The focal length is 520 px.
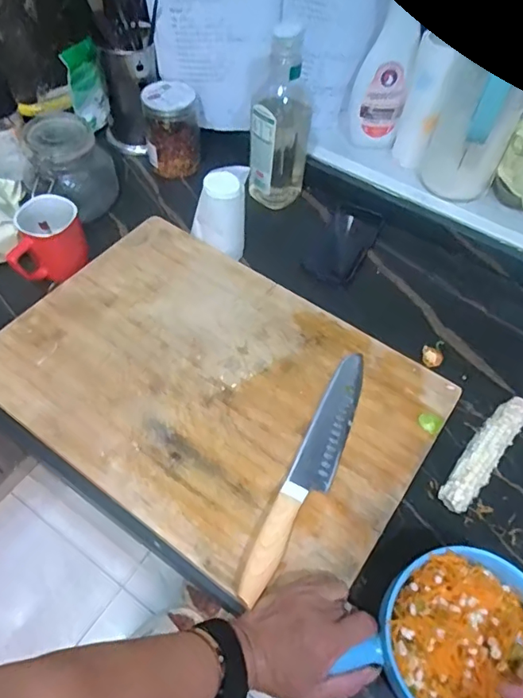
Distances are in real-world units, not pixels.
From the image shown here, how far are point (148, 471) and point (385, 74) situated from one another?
24.65 inches

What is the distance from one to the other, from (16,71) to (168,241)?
378 mm

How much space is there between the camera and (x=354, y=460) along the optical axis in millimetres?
552

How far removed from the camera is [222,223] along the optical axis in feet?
2.23

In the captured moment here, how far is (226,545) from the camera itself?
50.2 cm

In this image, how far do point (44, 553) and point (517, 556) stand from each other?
108.8 cm

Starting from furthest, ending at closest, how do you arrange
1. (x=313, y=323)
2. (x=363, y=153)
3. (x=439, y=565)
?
(x=363, y=153) > (x=313, y=323) > (x=439, y=565)

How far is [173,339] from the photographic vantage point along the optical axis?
630mm

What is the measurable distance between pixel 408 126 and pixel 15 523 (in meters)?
1.20

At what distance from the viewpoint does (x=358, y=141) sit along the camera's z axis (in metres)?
0.81

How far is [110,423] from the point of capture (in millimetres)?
566

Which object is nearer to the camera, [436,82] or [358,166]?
[436,82]

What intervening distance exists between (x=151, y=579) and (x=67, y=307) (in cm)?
80.8

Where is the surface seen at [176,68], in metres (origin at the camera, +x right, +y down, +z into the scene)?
(-0.125, -0.411, 0.760)

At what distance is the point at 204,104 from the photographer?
79.2cm

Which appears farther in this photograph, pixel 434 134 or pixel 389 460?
pixel 434 134

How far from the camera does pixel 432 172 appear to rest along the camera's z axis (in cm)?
75.8

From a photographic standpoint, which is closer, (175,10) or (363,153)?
(175,10)

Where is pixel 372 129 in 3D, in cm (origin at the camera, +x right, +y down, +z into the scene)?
(17.0, -33.6, 79.5)

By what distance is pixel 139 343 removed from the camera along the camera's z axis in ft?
2.04

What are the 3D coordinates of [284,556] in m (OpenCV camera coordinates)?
(0.022, 0.199, 0.496)

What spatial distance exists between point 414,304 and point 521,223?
0.705 feet

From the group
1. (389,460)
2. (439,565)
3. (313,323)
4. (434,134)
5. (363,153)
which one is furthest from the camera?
(363,153)
